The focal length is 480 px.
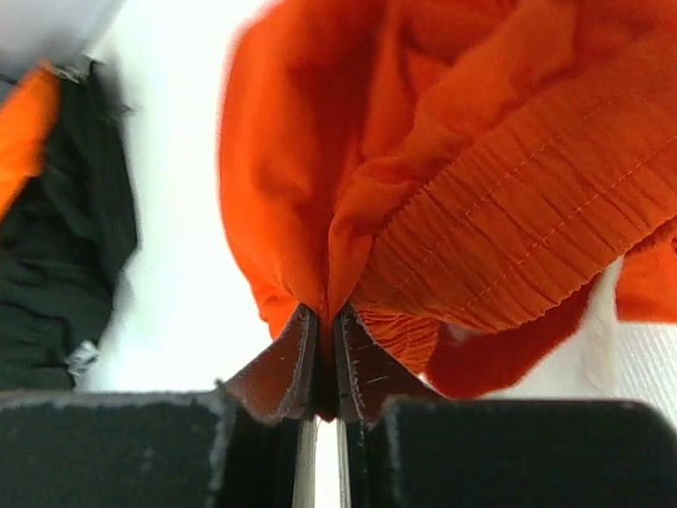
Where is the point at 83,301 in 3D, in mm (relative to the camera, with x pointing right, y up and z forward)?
(-295, -54, 544)

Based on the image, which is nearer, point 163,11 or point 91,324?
point 163,11

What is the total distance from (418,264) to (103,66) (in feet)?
1.779

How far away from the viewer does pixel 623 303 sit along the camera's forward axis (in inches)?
9.90

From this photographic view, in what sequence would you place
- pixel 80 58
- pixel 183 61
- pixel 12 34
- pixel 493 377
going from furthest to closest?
pixel 80 58 > pixel 12 34 > pixel 183 61 > pixel 493 377

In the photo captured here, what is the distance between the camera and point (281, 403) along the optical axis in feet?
0.234

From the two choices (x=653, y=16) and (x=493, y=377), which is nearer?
(x=653, y=16)

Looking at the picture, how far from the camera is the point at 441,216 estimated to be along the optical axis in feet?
0.505

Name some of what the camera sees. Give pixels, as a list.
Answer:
- cloth (484,142)

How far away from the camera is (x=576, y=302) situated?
0.875 feet

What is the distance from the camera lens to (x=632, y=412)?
0.035m

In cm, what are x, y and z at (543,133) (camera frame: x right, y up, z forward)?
(6.6, 3.9, 15.4)

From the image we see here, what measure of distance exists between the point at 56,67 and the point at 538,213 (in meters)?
0.584

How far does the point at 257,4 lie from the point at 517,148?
12.35 inches

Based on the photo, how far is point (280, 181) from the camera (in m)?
0.159

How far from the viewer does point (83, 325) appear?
544 mm

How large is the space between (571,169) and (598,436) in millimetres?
137

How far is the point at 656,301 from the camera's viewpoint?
234 millimetres
